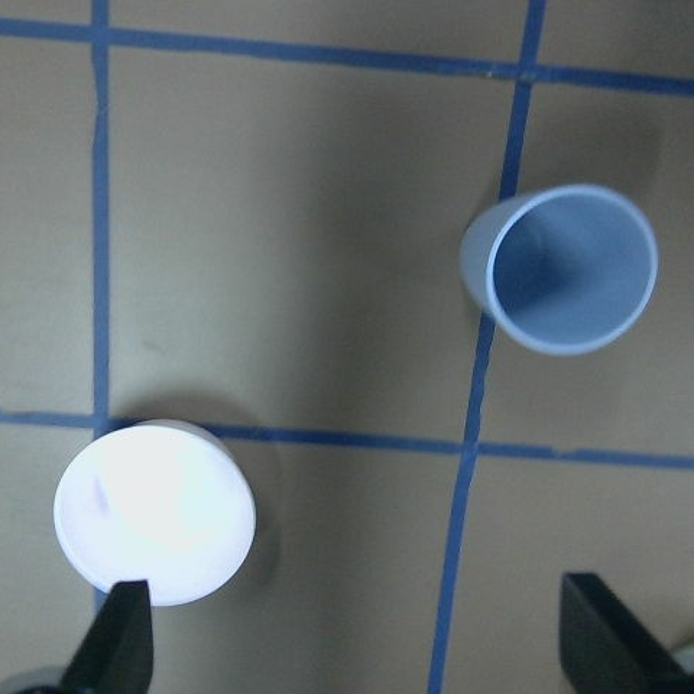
What's the hand-relative offset to the cup at (560, 260), in inches?
Answer: Right 5.3 in, up 3.2 in, forward 9.2 in
